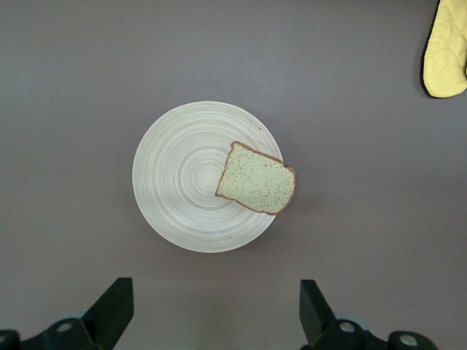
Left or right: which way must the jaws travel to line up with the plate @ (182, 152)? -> left
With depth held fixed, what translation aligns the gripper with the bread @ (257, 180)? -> right: 5.0 centimetres, then up: 2.5 centimetres
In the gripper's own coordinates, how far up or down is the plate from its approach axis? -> up: 7.7 centimetres
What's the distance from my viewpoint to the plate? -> 56.9 centimetres
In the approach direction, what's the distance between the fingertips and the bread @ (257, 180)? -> 38.0 centimetres
